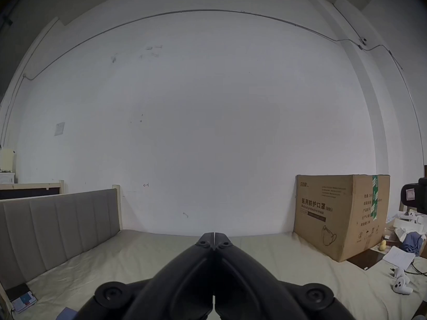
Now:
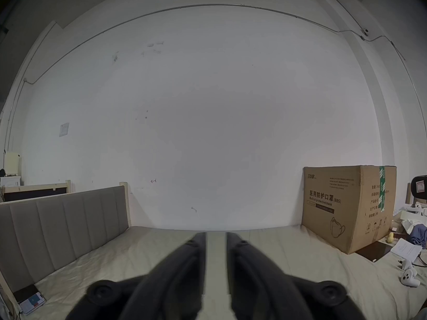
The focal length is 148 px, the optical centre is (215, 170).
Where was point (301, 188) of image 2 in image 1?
[293, 196]
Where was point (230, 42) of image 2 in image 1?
[228, 49]
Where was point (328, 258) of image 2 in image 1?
[319, 266]
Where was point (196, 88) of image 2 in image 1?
[192, 93]
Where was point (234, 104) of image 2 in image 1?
[228, 110]
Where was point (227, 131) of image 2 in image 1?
[221, 137]
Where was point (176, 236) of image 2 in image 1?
[167, 241]
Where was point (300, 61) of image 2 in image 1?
[296, 69]
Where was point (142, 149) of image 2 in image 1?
[136, 152]
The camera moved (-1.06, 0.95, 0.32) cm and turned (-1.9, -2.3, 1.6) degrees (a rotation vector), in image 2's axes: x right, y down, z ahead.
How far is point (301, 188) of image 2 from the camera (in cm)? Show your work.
Same point in image 1: (293, 196)
Lens distortion: too large to triangulate
Estimated depth ~ 113.3 cm
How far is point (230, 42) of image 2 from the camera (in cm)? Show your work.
Same point in image 1: (228, 49)
Lens distortion: too large to triangulate
Estimated depth ~ 114.0 cm
